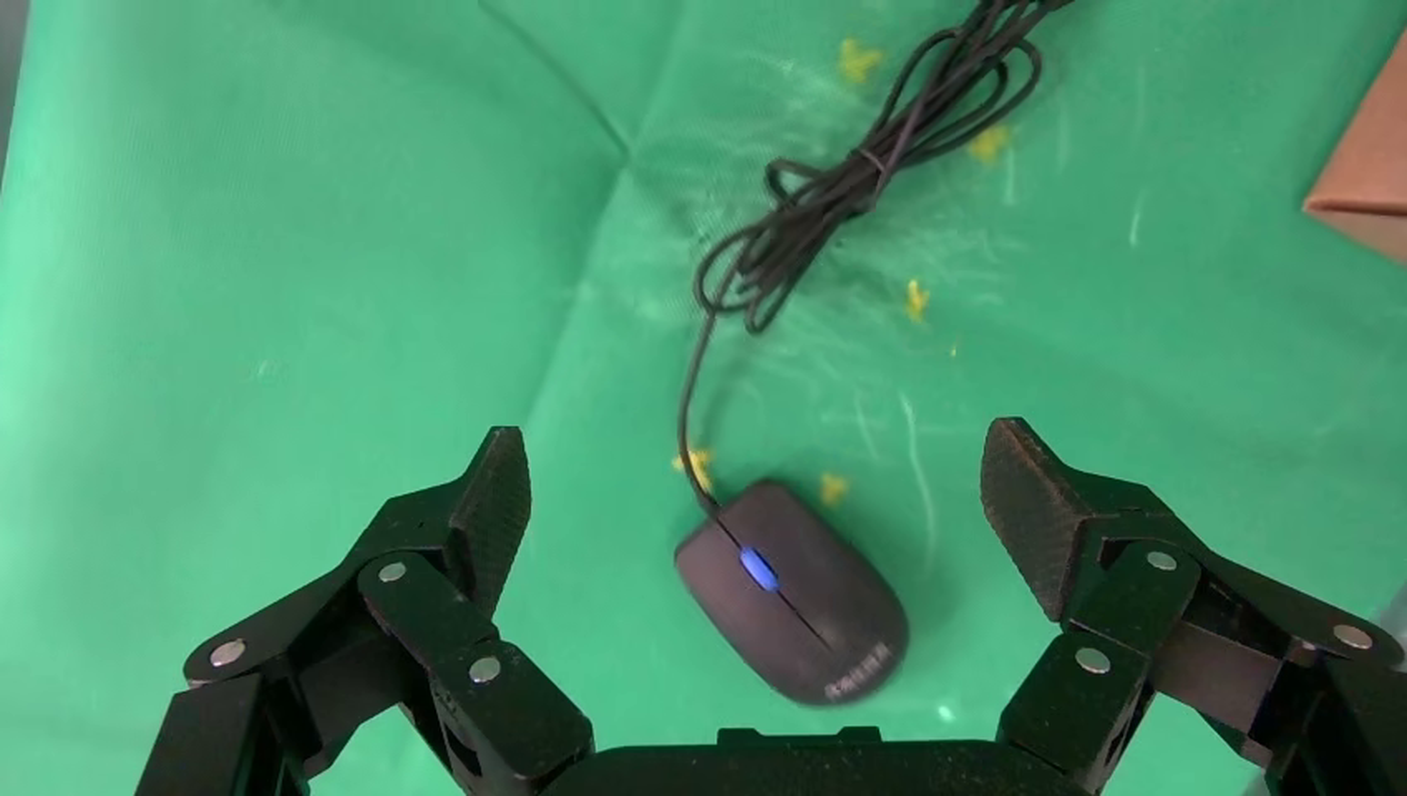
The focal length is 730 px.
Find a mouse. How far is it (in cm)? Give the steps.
Position in the image: (793, 594)
Opposite edges: (738, 652), (852, 548)
Span in pixels = √((852 - 738)² + (652 - 548)²) = 154 px
True span ≈ 6.1 cm
Depth = focal length · true span / span in pixels = 730 · 6.1 / 154 = 28.9 cm
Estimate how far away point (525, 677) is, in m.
0.080
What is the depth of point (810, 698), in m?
0.299
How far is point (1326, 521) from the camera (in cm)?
34.8
